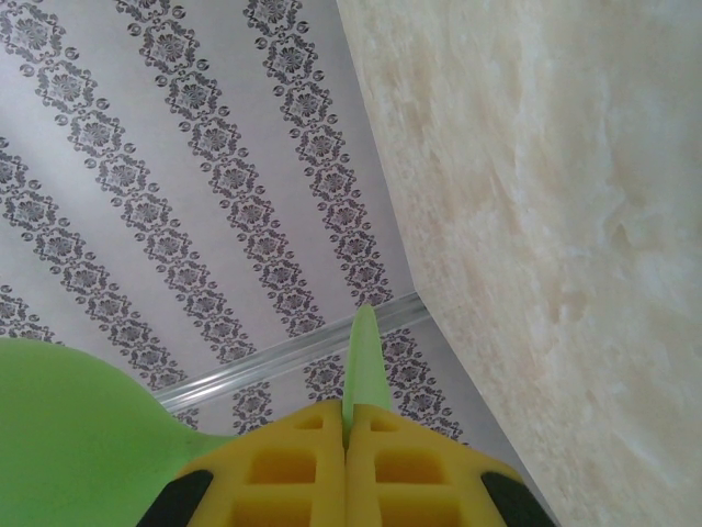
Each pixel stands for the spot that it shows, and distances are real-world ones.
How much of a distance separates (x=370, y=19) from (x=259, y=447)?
1.339ft

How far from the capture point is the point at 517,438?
45.0 centimetres

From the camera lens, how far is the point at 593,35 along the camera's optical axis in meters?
0.14

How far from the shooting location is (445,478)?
0.219 feet

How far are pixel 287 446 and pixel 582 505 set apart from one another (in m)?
0.36

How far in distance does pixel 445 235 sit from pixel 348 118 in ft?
0.88

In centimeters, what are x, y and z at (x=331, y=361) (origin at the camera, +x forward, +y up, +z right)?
(76.8, -16.8, -2.1)

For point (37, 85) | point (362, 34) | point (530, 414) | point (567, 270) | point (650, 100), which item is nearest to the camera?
point (650, 100)

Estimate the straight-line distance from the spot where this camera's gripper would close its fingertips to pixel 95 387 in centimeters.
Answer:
7.4

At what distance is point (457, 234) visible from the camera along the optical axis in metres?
0.38

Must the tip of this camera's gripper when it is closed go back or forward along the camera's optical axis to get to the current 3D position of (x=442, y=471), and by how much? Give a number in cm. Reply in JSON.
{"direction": "back", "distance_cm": 2.5}

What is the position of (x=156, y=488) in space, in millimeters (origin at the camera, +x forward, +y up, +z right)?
(116, -60, -51)

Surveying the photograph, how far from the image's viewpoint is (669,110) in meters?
0.13

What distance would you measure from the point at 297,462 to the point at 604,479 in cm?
28.5

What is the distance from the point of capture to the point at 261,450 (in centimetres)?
7.0

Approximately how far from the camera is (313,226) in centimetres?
68.1

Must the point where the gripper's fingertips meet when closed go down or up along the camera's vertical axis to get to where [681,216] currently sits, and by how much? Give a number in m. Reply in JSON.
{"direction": "up", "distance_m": 0.050}

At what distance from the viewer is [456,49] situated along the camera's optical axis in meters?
0.25

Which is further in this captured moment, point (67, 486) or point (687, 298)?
point (687, 298)

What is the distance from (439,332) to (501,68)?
0.58 meters

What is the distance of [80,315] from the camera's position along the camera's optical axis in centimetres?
67.8

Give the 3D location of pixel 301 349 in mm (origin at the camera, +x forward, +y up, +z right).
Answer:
(788, -150, -78)

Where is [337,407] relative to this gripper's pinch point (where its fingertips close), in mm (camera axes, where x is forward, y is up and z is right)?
(-7, 6, -2)

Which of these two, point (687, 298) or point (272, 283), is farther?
point (272, 283)

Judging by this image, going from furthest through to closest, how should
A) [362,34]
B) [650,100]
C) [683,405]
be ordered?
[362,34] → [683,405] → [650,100]

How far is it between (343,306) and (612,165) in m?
0.64

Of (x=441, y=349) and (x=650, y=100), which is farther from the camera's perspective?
(x=441, y=349)
